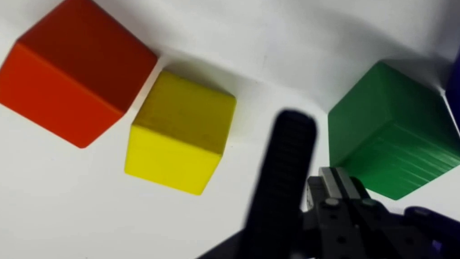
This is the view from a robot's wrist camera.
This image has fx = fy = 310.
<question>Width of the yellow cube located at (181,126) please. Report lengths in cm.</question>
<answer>4.9 cm</answer>
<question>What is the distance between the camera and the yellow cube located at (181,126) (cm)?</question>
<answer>17.2 cm</answer>
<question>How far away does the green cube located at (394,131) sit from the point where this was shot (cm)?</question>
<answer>14.3 cm</answer>
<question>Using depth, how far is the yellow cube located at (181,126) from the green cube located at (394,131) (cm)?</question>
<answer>11.1 cm</answer>
